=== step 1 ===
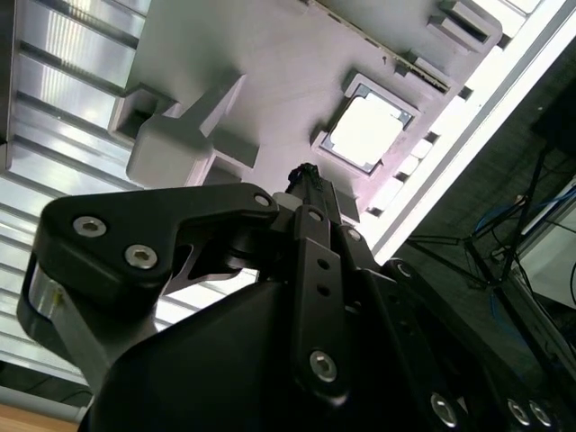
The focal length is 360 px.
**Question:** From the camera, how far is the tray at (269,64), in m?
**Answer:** 0.256

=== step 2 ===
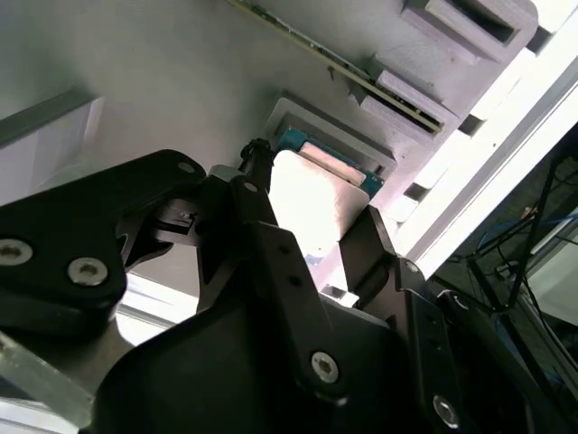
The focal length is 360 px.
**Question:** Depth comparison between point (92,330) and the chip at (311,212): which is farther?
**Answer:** chip at (311,212)

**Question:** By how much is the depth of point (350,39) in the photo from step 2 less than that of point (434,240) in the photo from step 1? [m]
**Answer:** 1.145

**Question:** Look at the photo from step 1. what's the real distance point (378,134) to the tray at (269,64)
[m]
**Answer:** 0.094

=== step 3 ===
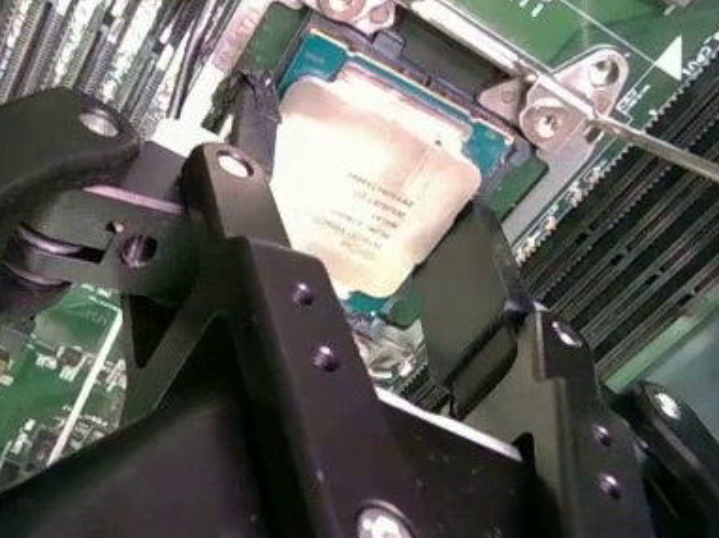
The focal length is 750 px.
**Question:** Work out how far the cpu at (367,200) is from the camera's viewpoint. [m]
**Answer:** 0.151

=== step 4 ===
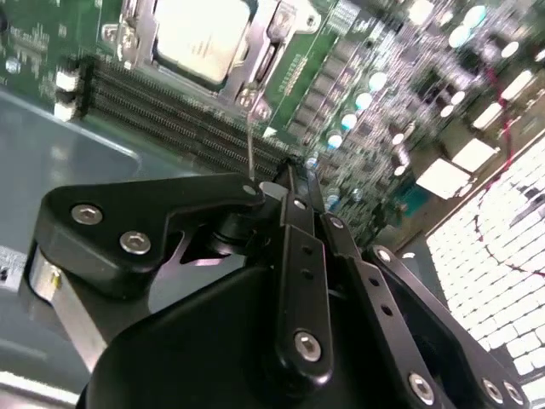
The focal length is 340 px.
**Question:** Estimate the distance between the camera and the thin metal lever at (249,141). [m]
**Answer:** 0.217

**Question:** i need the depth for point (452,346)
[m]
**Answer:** 0.091

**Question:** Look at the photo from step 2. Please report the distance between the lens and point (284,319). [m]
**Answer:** 0.070

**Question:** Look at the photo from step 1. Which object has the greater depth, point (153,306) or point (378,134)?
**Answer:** point (378,134)

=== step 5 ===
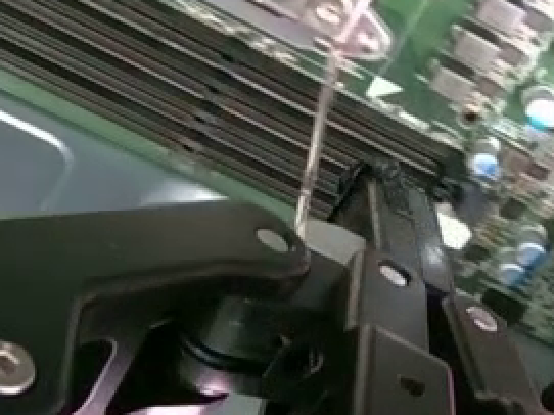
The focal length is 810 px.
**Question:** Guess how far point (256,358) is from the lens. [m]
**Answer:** 0.113

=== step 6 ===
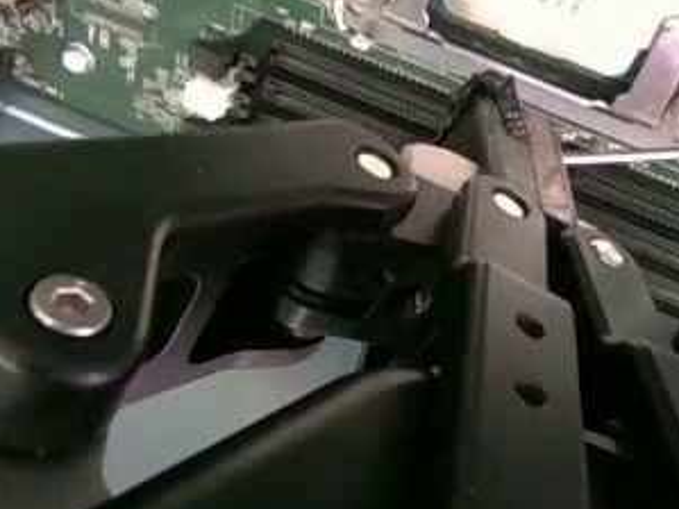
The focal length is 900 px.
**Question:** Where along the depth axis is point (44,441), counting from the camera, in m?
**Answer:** 0.076

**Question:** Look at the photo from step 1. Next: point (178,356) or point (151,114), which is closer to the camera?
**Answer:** point (178,356)

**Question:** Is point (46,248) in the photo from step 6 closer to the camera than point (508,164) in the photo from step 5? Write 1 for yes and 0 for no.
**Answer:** 1

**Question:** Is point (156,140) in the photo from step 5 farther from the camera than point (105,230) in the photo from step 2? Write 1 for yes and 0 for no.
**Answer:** 1

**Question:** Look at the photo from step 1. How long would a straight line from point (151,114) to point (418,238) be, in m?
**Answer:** 1.140

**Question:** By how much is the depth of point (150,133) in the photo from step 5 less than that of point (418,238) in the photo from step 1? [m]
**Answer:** 1.017

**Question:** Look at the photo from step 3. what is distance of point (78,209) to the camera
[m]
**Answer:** 0.101

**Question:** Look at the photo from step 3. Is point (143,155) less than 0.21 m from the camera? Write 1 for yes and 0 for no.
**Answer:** 1

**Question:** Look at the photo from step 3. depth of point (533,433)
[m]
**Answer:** 0.102

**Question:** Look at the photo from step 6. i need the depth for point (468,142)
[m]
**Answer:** 0.151

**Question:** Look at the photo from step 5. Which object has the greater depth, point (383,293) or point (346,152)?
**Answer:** point (346,152)

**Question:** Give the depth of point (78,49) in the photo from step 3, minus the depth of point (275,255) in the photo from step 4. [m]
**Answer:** 0.043

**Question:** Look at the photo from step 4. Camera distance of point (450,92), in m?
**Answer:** 0.174

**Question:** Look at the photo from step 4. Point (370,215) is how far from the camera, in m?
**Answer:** 0.244

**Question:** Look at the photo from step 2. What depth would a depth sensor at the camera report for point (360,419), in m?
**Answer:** 0.065

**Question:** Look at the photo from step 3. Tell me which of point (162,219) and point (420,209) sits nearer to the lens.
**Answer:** point (162,219)

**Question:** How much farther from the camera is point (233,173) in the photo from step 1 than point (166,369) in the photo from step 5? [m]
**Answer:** 0.190

